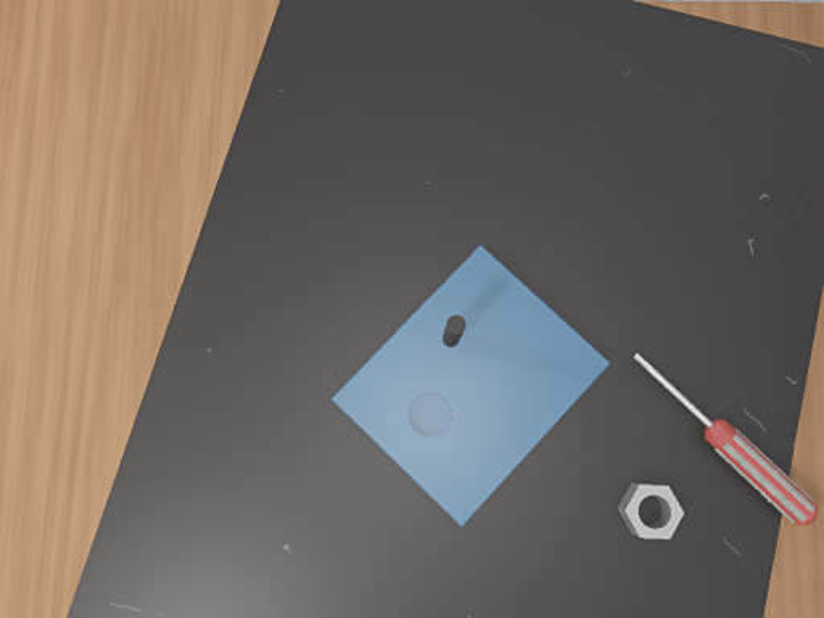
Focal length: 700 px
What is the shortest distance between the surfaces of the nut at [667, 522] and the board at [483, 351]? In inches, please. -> 2.0
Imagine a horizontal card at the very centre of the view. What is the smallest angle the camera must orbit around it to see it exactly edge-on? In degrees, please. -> 80
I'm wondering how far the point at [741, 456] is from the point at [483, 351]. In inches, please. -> 5.5
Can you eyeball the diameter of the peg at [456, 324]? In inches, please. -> 0.4
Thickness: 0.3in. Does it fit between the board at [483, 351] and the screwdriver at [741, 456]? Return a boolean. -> True
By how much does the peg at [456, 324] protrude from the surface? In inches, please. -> 1.9
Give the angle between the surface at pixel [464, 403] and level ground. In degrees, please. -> 0
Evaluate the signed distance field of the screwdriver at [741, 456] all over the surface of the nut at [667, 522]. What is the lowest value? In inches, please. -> 1.3
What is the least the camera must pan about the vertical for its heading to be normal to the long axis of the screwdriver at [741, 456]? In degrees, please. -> 45
